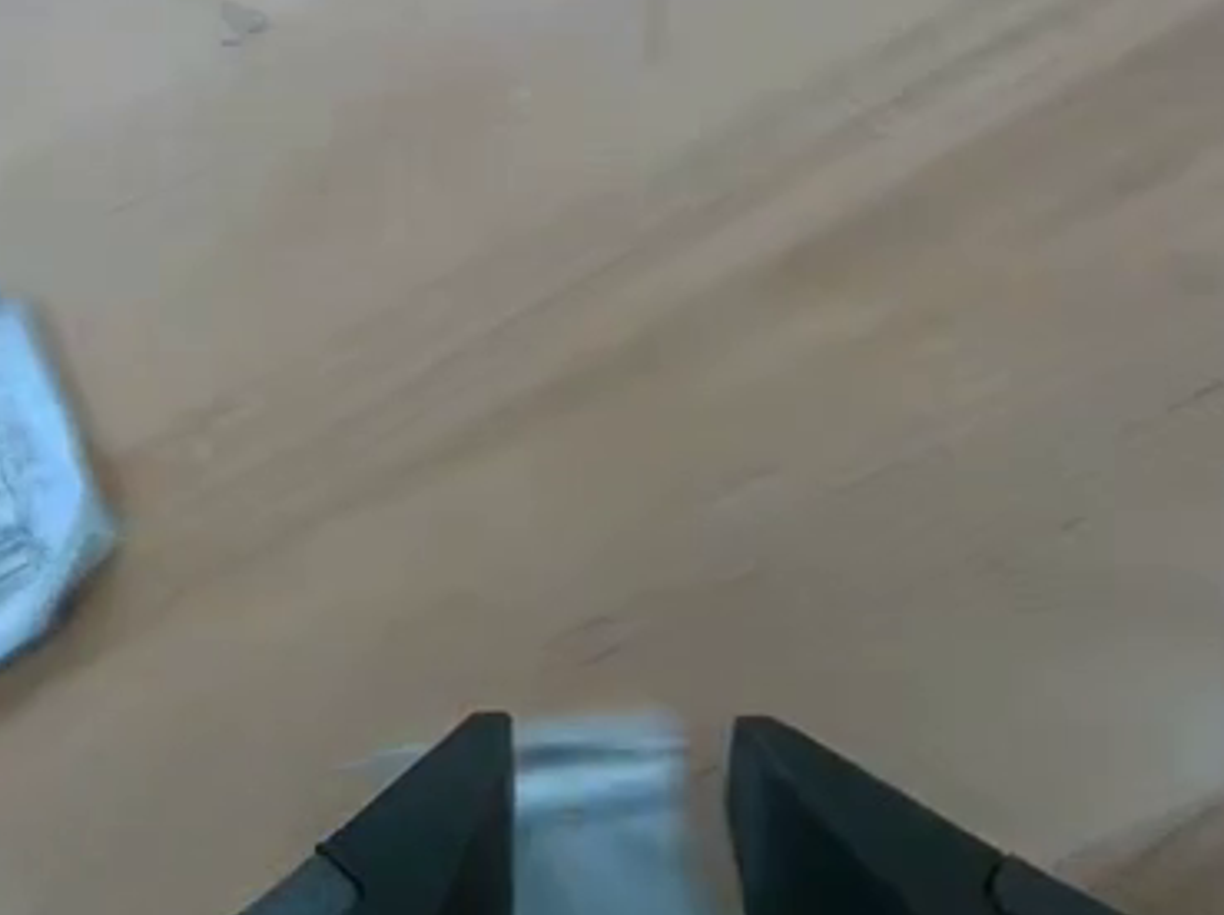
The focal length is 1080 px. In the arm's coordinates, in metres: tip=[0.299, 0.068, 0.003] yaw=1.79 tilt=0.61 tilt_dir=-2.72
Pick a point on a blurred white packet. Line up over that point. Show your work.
Blurred white packet: at (595, 876)
Where the gripper would land: (638, 774)
Error right in the picture ≈ -0.004 m
Error up in the picture ≈ -0.010 m
Picture right, in the arm's axes = (cos(yaw), sin(yaw)) = (cos(1.79), sin(1.79)) = (-0.217, 0.976)
Picture up, in the arm's axes = (-sin(yaw), cos(yaw)) = (-0.976, -0.217)
Move = error right · picture right + error up · picture up = -0.004 · (-0.217, 0.976) + (-0.010) · (-0.976, -0.217) = (0.011, -0.002) m
Target = tip + move = (0.299, 0.068) + (0.011, -0.002) = (0.310, 0.066) m
Length of the move = √(0.011² + (-0.002)²) = 0.011 m
Lined up before moving (within 0.02 m)? 0.011 < 0.02, so yes
